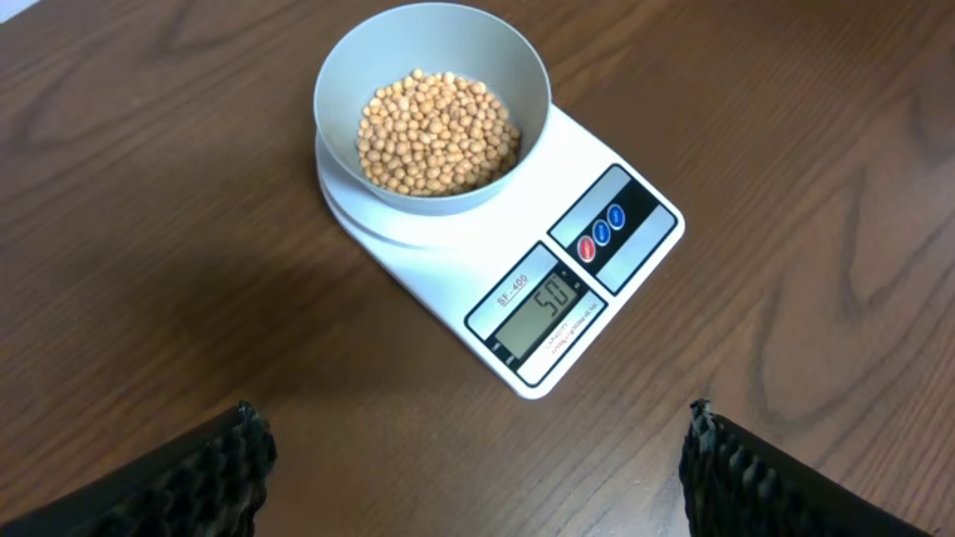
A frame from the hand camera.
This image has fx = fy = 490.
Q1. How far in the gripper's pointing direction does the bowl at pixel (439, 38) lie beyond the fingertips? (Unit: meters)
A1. Approx. 0.239 meters.

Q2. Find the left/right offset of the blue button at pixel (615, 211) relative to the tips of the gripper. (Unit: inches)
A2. Just about 3.3 inches right.

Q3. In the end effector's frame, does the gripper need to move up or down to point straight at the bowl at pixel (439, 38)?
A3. Move up.

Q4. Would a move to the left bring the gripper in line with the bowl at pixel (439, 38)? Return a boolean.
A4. True

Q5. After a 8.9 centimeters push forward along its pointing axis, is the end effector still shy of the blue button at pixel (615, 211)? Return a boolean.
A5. True

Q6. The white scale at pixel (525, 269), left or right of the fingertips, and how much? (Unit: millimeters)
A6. Close to 26 millimeters right.

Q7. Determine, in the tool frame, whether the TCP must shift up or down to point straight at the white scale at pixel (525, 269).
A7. Shift down.

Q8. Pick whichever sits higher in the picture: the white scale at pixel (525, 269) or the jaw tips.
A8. In the picture, the white scale at pixel (525, 269) appears higher than the jaw tips.

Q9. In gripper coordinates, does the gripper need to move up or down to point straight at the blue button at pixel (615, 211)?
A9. It's down.

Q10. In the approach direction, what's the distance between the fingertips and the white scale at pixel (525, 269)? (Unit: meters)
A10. About 0.184 meters.

